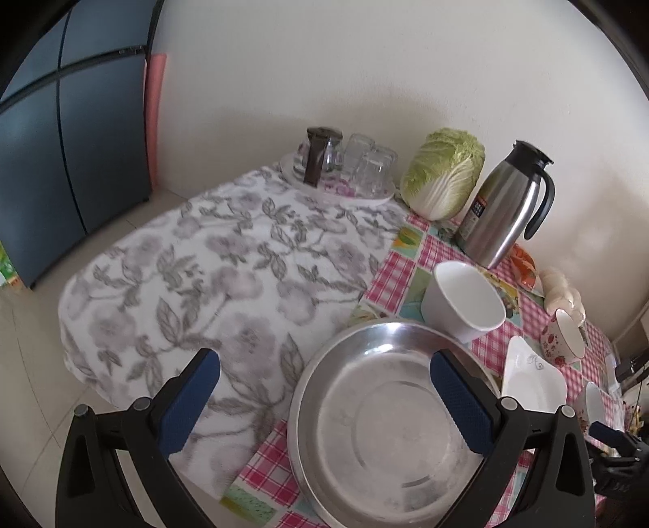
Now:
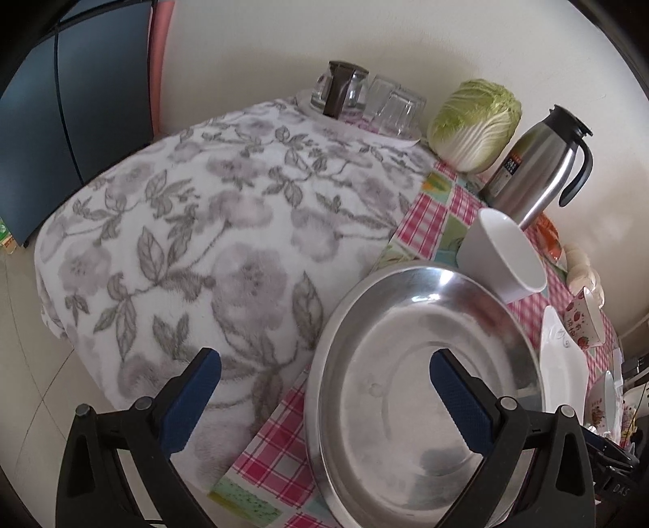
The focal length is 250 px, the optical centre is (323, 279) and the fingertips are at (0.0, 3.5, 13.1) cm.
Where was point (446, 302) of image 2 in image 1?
[406, 349]
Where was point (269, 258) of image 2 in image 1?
[261, 324]
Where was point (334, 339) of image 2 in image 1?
[308, 384]
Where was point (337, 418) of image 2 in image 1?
[315, 441]
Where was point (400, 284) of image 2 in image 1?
[362, 339]
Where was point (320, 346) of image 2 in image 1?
[298, 389]
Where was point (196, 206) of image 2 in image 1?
[201, 281]
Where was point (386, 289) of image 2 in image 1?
[350, 344]
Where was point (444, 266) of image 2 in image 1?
[404, 320]
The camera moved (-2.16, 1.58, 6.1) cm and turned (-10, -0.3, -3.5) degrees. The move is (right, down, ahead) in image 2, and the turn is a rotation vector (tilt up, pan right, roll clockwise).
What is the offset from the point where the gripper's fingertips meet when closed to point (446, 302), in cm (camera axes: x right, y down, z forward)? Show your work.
In image 1: (406, 349)
Lens distortion: too large to triangulate
Depth ~ 20.9 cm
Right of the camera ~ 11.3 cm
Down from the camera ~ 2.2 cm
From the fingertips = (right, down, depth) - fingertips = (11.3, 2.2, 20.9) - (0.0, 3.5, 13.1) = (11.3, -1.3, 7.8) cm
Between the fingers? no
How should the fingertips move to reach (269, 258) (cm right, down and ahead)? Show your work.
In image 1: (261, 324)
Lens distortion: too large to triangulate
Depth ~ 20.0 cm
Right of the camera ~ -4.5 cm
Down from the camera ~ -1.7 cm
From the fingertips = (right, down, depth) - fingertips = (-4.5, -1.7, 20.0) - (0.0, 3.5, 13.1) = (-4.5, -5.2, 6.9) cm
Between the fingers? no
